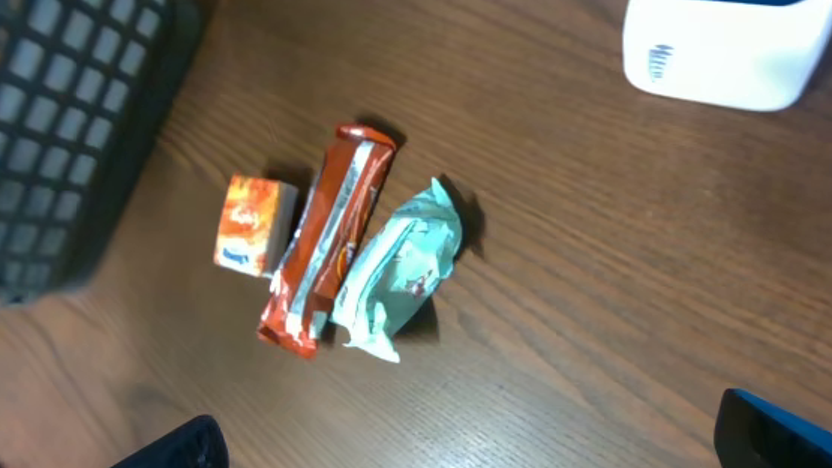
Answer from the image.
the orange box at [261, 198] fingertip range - 31.9 cm
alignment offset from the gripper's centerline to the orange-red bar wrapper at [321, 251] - 9.6 cm left / 6.2 cm down
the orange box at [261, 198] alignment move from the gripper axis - 14.8 cm left / 3.4 cm down
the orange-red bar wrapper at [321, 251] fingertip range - 27.0 cm
